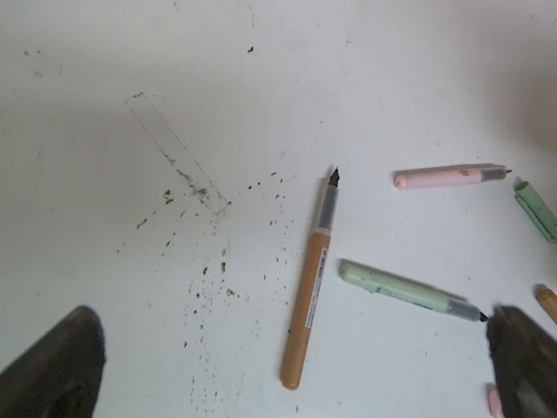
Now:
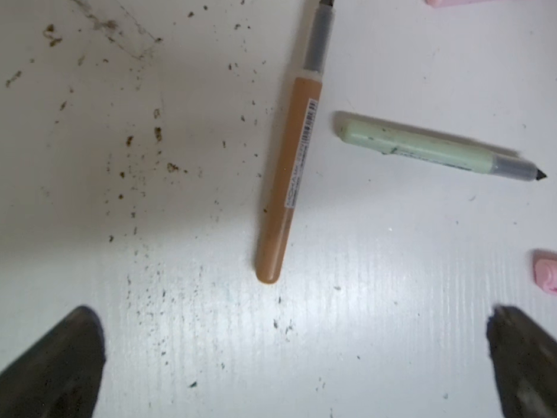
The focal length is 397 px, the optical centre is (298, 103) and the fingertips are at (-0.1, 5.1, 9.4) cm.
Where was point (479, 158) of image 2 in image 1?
[438, 300]
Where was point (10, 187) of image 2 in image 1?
[128, 299]
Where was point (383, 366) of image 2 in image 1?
out of view
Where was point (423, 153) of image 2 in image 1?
[398, 293]
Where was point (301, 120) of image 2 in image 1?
[317, 262]
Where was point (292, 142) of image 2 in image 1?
[310, 278]
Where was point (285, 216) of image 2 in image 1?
[305, 334]
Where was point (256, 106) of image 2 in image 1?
[286, 251]
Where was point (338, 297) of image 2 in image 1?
[339, 411]
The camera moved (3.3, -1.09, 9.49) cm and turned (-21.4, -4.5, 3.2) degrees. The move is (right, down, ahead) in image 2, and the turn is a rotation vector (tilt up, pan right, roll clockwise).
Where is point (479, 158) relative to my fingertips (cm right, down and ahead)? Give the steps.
Same point in image 1: (438, 300)
Lens distortion: small, but non-square pixels can throw off triangulation
Estimated depth ≈ 19.2 cm
Right of the camera ≈ 8.8 cm
Down from the camera ≈ 2.5 cm
Offset = (right, down, depth) - fingertips = (8.8, 2.5, 19.2) - (-0.1, 5.1, 9.4) = (8.9, -2.6, 9.8) cm
Is that point where the fingertips would close? no
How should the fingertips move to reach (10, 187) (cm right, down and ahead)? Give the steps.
Same point in image 1: (128, 299)
Lens distortion: small
Corrected for the turn = (128, 299) rotated by (21.4, 4.5, -3.2) degrees = (185, 141)
Disparity in x = 185 - 10 = 175 px
Pixels from centre = 185 - 298 = -113 px
Depth = (focal length · move right - pixels from centre · move ahead) / disparity = (397 · 3.3 - (-113) · 9.49) / 175 = (1310.1 - (-1072.37)) / 175 = 2382.47 / 175 = 13.6 cm
Right of the camera ≈ -9.9 cm
Down from the camera ≈ 2.7 cm
Offset = (right, down, depth) - fingertips = (-9.9, 2.7, 13.6) - (-0.1, 5.1, 9.4) = (-9.8, -2.4, 4.2) cm
Is that point where the fingertips would close? no
